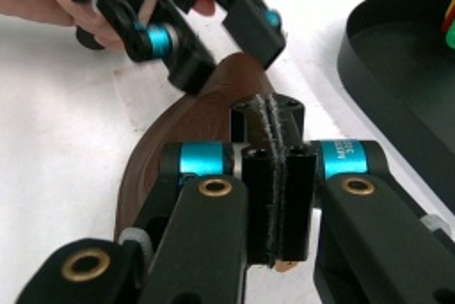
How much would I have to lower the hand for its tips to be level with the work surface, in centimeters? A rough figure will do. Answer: 8
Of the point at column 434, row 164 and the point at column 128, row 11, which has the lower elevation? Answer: point at column 434, row 164
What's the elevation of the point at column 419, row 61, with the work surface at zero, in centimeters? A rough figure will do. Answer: 0
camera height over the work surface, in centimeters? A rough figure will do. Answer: 17
